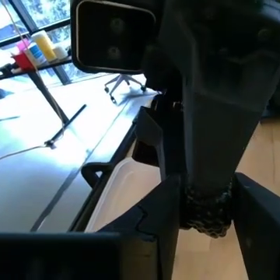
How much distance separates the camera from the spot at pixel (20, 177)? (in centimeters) approximately 247.1 centimeters
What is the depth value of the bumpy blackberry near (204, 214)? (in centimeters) approximately 9.2 centimeters
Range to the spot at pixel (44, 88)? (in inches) approximately 108.9 inches
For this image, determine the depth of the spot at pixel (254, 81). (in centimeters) approximately 9.3 centimeters
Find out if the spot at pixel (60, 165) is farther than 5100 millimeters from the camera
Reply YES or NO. NO
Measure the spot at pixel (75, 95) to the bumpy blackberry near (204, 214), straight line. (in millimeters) approximately 3687 millimeters
